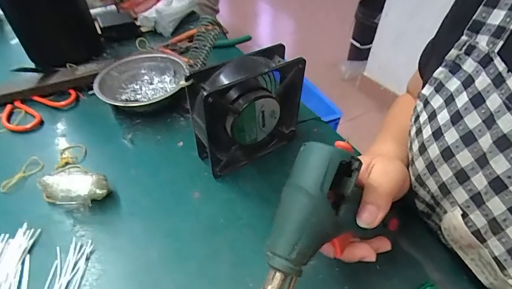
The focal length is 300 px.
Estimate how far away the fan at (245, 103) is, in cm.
33.1
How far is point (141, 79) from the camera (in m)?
0.413
